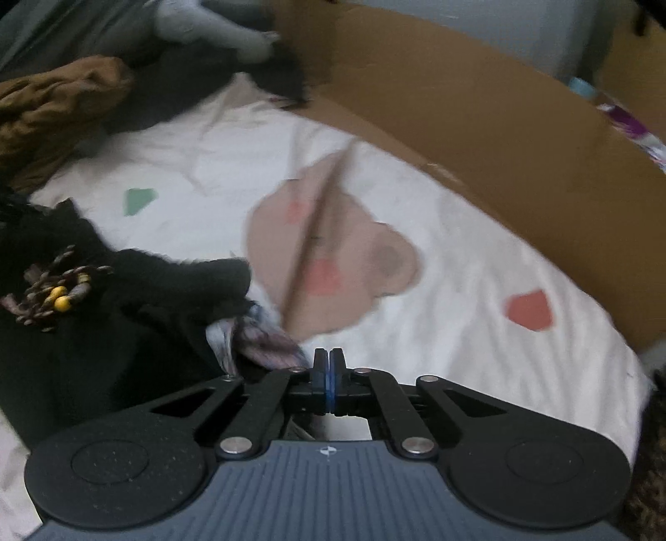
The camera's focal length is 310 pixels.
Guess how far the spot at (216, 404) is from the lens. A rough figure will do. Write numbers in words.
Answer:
seventy millimetres
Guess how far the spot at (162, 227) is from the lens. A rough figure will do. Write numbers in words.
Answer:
two hundred eighty-eight millimetres
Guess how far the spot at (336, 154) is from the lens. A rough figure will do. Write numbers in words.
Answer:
three hundred eighty-eight millimetres
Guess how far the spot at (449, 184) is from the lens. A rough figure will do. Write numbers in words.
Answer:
four hundred forty-three millimetres
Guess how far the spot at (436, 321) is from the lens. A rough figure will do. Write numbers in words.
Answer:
two hundred seventy-six millimetres
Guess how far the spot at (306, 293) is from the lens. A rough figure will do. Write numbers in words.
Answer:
two hundred seventy millimetres
